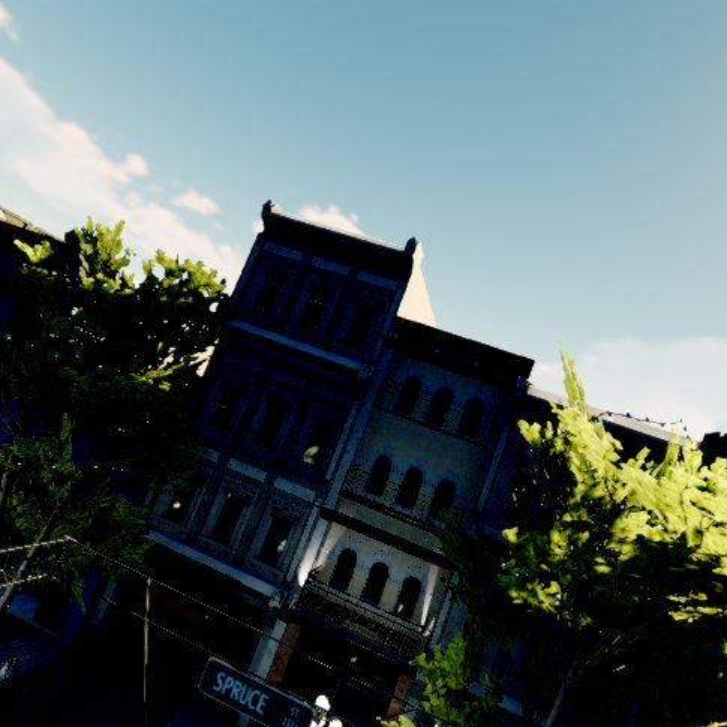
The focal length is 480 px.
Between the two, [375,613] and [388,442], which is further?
[388,442]

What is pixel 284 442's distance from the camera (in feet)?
48.7

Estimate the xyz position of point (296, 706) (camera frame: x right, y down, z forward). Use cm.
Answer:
(-92, 484, 672)

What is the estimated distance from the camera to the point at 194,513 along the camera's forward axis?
1489cm

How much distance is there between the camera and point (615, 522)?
6.45 metres

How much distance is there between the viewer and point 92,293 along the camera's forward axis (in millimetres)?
11660

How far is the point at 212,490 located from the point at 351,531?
4.38m

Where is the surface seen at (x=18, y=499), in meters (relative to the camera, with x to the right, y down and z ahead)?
(-8.88, 3.59, 13.29)

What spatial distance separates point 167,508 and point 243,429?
10.7ft

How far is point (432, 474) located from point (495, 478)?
5.93 ft

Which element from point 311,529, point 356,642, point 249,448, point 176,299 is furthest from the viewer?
point 249,448

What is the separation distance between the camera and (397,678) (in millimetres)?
12463

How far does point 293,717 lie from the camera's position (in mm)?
6696

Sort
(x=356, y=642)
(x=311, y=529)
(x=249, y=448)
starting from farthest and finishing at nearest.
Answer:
(x=249, y=448) → (x=311, y=529) → (x=356, y=642)

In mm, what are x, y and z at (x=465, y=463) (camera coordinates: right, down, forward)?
(2953, 2903, 13419)

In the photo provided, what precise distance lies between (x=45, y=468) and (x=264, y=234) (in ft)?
29.5

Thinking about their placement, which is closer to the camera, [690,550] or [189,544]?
[690,550]

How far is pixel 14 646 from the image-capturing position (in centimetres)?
1365

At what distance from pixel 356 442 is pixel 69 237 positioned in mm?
11546

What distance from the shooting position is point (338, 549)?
13.7m

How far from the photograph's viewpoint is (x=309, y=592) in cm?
1347

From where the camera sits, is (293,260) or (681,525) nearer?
(681,525)

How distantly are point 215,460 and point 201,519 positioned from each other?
1.72 meters
